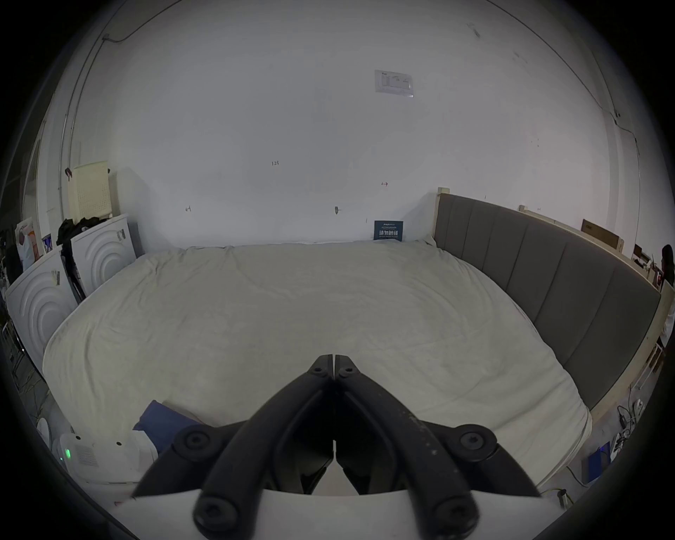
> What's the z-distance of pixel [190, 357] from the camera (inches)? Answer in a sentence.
In this image, the depth of pixel [190, 357] is roughly 14.1 in.
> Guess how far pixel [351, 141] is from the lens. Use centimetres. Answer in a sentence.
From the lens, pixel [351, 141] is about 93.3 cm away.
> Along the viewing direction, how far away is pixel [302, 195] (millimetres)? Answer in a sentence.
From where the picture was taken, pixel [302, 195] is about 1054 mm away.
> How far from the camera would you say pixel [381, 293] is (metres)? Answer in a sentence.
The camera sees pixel [381, 293] at a depth of 0.607 m.
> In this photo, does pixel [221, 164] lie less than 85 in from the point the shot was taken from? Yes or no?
Yes.
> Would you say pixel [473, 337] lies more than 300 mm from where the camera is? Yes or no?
Yes.
